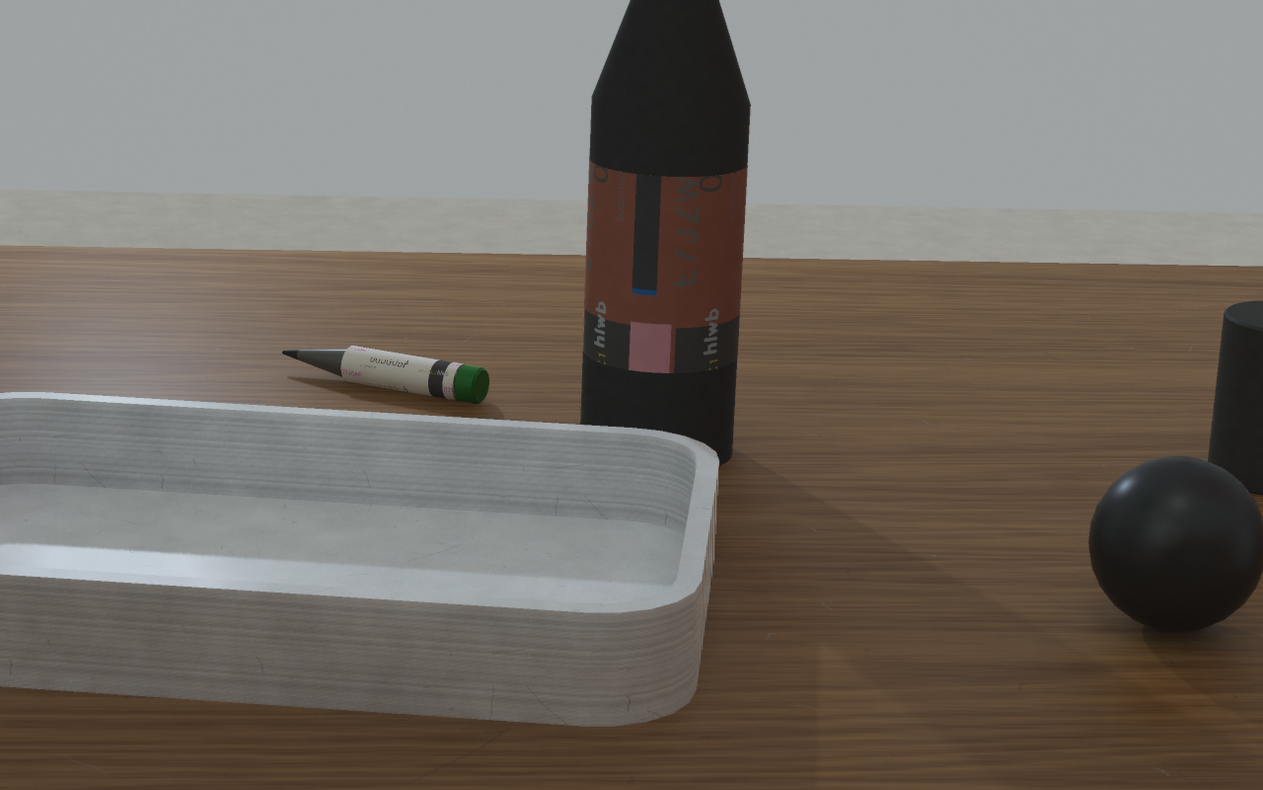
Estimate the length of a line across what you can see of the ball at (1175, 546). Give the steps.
Real size ~ 5.5 cm
Edge pixels: (1175, 456), (1175, 630)
Size in pixels = 630 - 456 = 174 px
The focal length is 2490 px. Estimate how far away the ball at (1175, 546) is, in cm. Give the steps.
Depth = focal length * real size / size in pixels = 2490 * 5.5 / 174 = 78.7 cm
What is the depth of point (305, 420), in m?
0.89
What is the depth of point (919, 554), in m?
0.88
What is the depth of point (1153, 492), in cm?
79.1
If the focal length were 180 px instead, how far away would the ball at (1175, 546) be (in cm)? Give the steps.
Depth = focal length * real size / size in pixels = 180 * 5.5 / 174 = 5.7 cm
